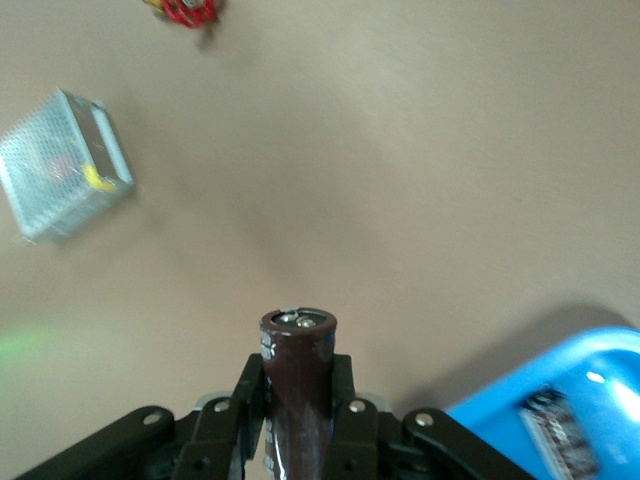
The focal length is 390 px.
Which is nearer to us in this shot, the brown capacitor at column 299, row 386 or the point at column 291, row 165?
the brown capacitor at column 299, row 386
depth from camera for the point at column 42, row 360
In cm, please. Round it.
42 cm
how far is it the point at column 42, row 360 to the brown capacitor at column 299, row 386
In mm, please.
417 mm
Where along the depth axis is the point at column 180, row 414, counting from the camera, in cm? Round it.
36 cm
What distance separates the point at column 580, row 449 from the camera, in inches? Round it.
9 in
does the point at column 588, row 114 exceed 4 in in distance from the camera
yes
